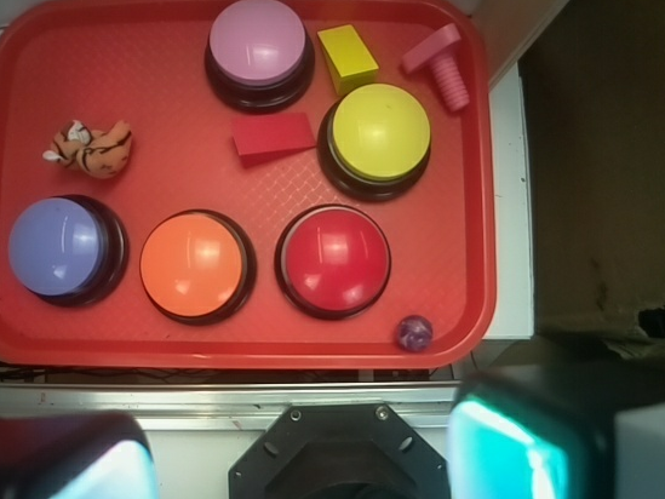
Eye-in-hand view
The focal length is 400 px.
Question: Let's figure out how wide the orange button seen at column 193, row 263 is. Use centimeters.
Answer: approximately 7.7 centimeters

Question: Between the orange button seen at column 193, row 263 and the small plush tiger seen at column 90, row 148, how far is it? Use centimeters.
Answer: approximately 11.4 centimeters

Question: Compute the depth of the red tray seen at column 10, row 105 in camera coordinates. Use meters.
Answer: approximately 0.302 meters

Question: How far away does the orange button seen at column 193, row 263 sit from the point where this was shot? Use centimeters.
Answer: approximately 26.8 centimeters

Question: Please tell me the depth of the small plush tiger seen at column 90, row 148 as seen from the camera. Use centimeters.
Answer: approximately 27.6 centimeters

